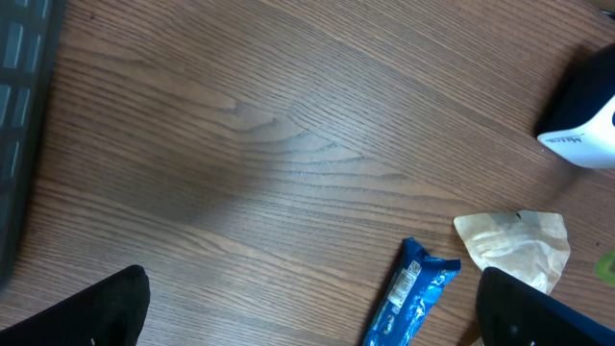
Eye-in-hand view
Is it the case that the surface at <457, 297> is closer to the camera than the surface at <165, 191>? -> no
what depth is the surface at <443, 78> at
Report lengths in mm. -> ~321 millimeters
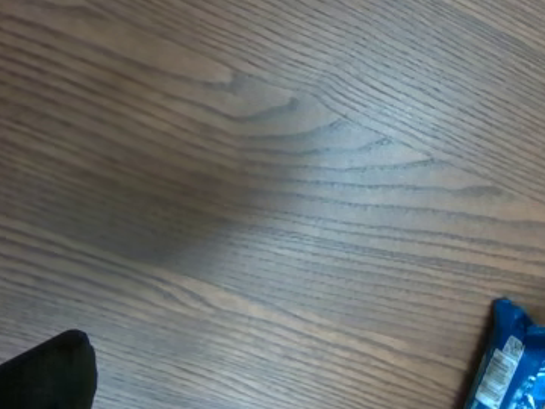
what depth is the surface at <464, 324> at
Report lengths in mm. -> ~323 millimeters
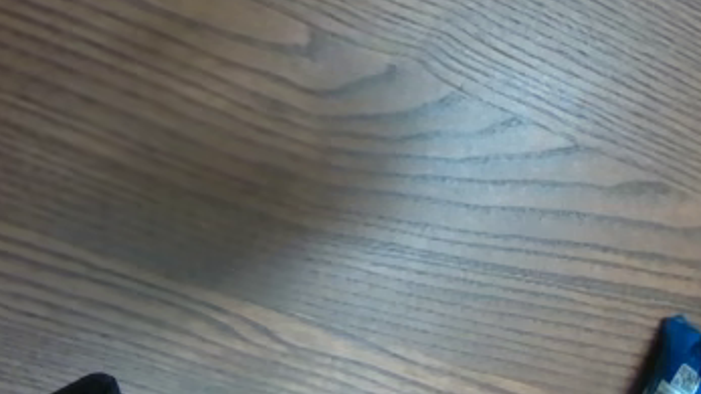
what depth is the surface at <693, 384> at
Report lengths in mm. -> ~292 millimeters
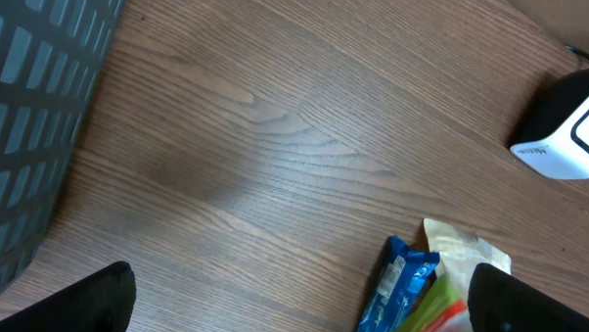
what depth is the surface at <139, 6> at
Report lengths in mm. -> ~307 millimeters
